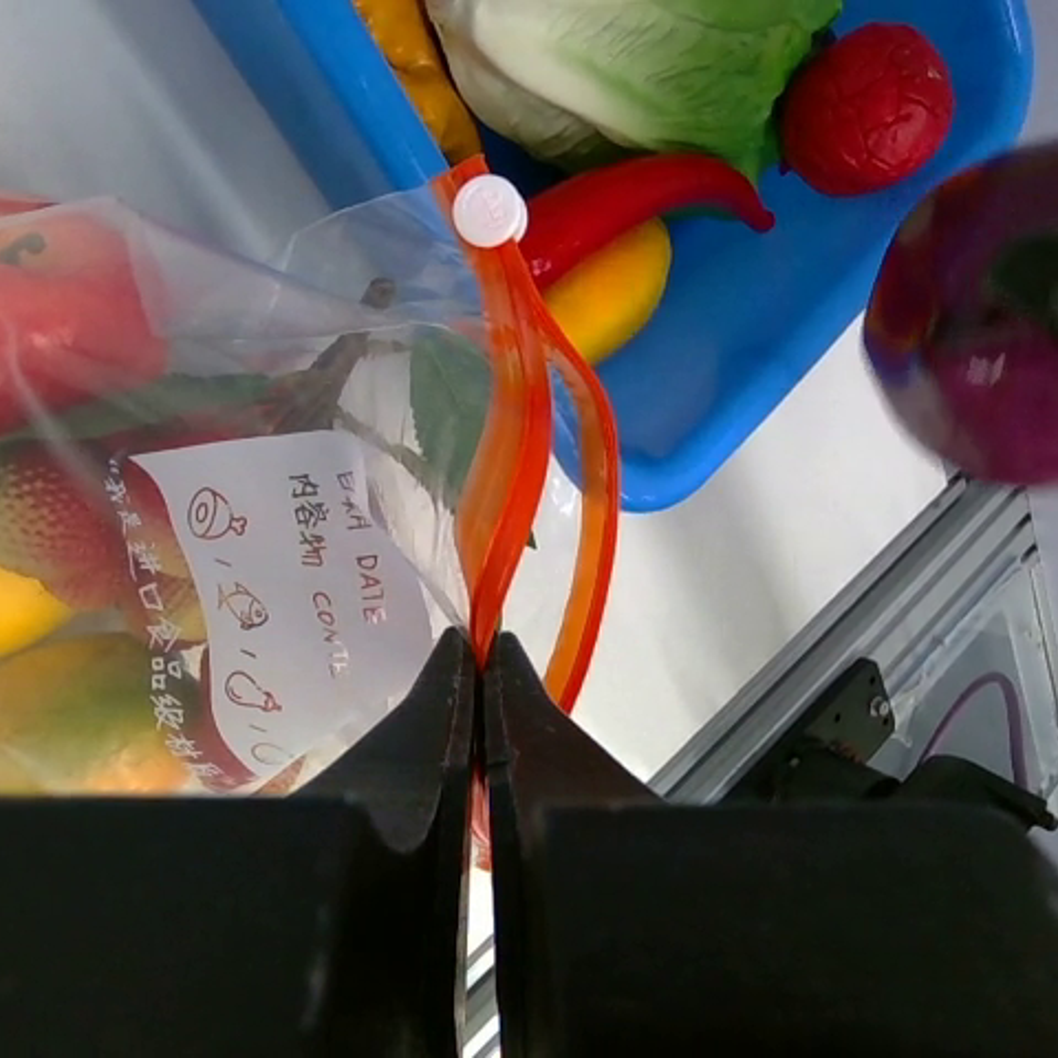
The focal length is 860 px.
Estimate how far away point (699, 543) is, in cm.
48.9
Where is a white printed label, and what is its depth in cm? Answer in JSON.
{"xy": [287, 578], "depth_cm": 16.4}
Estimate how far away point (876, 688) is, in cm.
58.3
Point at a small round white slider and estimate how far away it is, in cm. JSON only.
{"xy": [490, 208], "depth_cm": 18.3}
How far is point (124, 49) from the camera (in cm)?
29.9
